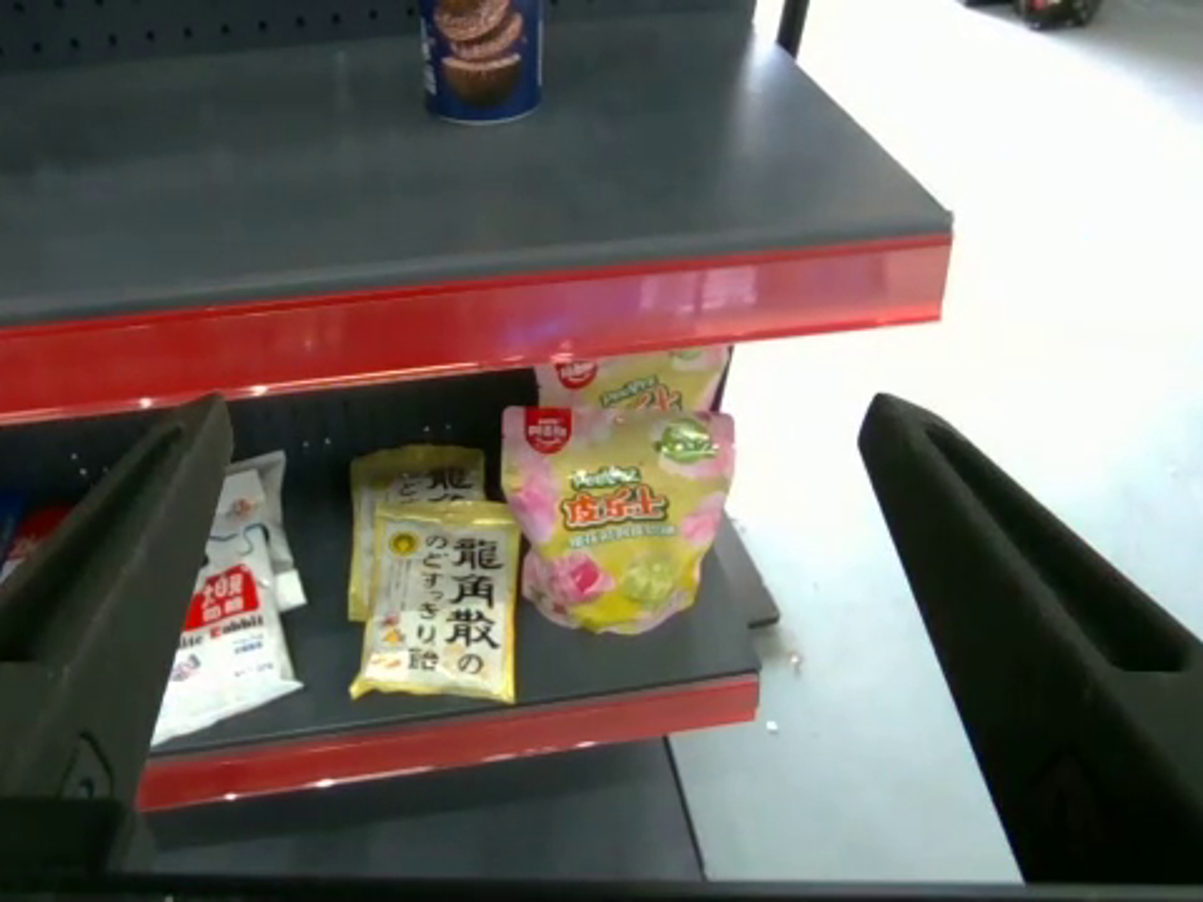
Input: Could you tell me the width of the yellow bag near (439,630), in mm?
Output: around 120 millimeters
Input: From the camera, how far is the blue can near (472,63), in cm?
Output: around 42.2 centimeters
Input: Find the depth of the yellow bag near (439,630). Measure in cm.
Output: around 68.7 centimeters
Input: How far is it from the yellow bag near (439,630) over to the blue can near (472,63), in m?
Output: around 0.438 meters
